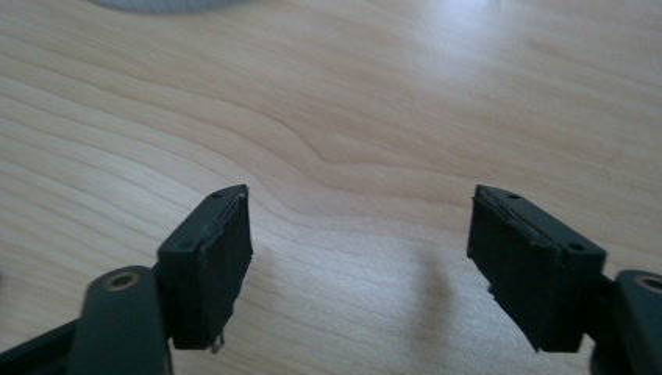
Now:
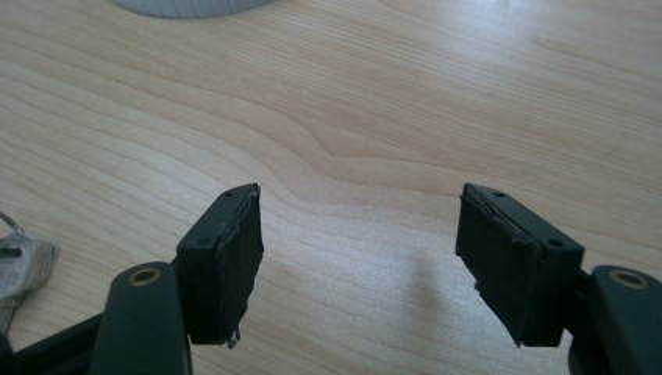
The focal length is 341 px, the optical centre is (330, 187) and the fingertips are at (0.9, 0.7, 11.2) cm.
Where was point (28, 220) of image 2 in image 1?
out of view
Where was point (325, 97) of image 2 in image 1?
[315, 99]
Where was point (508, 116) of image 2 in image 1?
[508, 120]
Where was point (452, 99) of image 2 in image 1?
[449, 102]
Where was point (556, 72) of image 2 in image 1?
[552, 76]
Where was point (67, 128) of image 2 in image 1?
[20, 133]
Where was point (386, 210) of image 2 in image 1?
[387, 221]
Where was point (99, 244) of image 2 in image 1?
[55, 268]
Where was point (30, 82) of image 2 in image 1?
out of view
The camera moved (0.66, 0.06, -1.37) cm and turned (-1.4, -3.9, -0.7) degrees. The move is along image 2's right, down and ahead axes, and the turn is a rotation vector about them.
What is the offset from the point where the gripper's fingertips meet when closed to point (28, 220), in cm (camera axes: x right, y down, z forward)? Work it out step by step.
Match in image 1: out of view, so can't triangulate
Depth by eye ≈ 14.0 cm
Right of the camera = (x - centre x) × depth / focal length = (28 - 330) × 14.0 / 341 = -12.4 cm
Down from the camera = (y - centre y) × depth / focal length = (220 - 187) × 14.0 / 341 = 1.4 cm
Offset = (right, down, depth) - fingertips = (-12.4, 1.4, 14.0) - (0.9, 0.7, 11.2) = (-13.3, 0.7, 2.8) cm
Between the fingers? no
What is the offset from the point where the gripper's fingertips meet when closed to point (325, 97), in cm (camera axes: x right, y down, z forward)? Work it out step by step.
Match in image 1: (315, 99)
Lens distortion: small
With the camera's turn undone = (315, 99) rotated by (1.4, 3.9, 0.7) degrees = (339, 90)
Shift in x = 339 - 325 = 14 px
Pixels from centre = 339 - 330 = 9 px
Depth = (focal length × move right - pixels from centre × move ahead) / shift = (341 × 0.66 - 9 × (-1.37)) / 14 = (225.06 - (-12.33)) / 14 = 237.39 / 14 = 17.0 cm
Right of the camera = (x - centre x) × depth / focal length = (325 - 330) × 17.0 / 341 = -0.2 cm
Down from the camera = (y - centre y) × depth / focal length = (97 - 187) × 17.0 / 341 = -4.5 cm
Offset = (right, down, depth) - fingertips = (-0.2, -4.5, 17.0) - (0.9, 0.7, 11.2) = (-1.1, -5.2, 5.8) cm
Between the fingers? no
